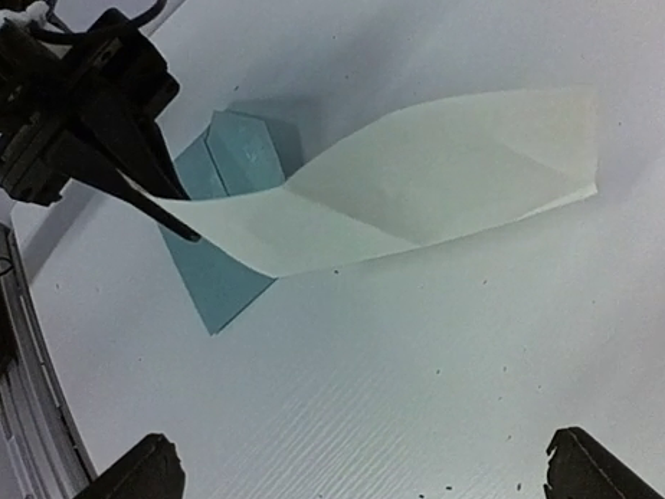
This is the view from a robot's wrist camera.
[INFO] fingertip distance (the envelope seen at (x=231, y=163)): 43 centimeters
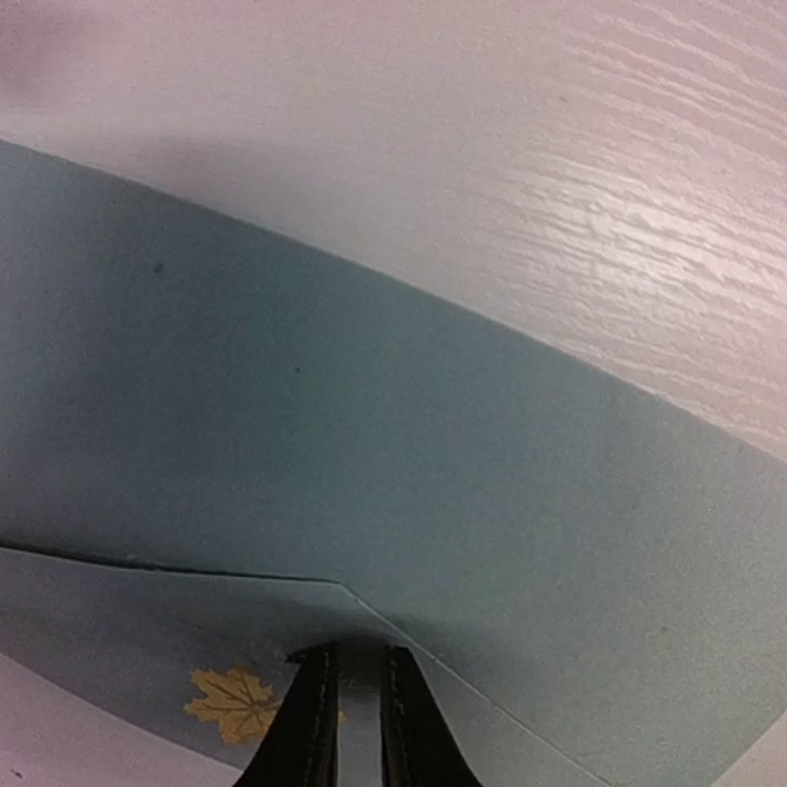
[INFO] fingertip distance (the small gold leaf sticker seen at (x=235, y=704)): 3 centimeters
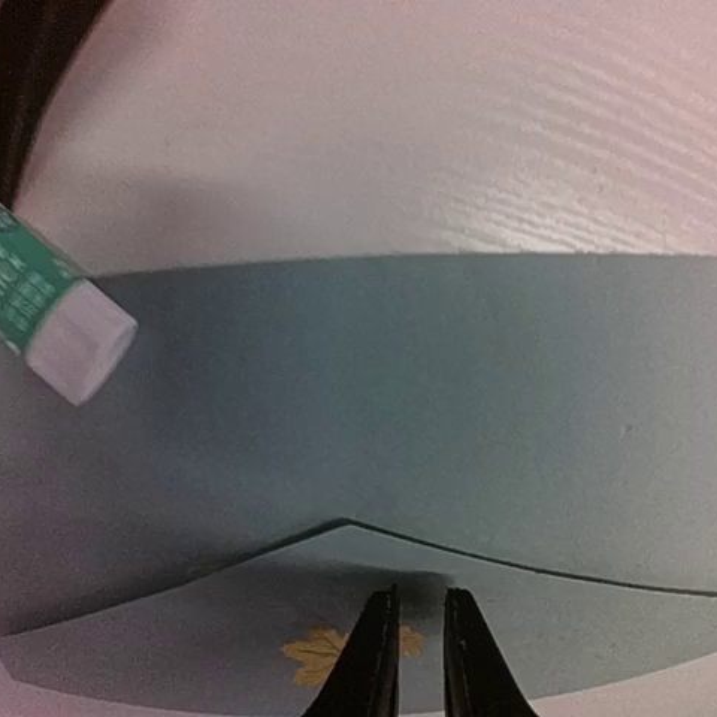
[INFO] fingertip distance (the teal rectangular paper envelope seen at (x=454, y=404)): 4 centimeters
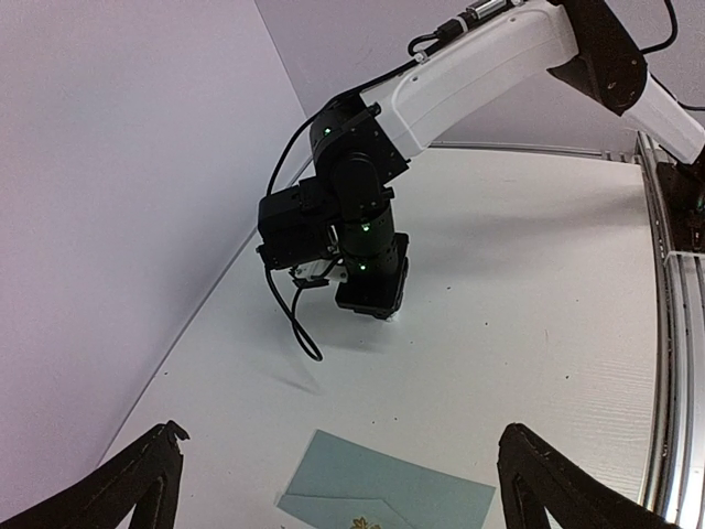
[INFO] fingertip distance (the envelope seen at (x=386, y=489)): 33 centimeters
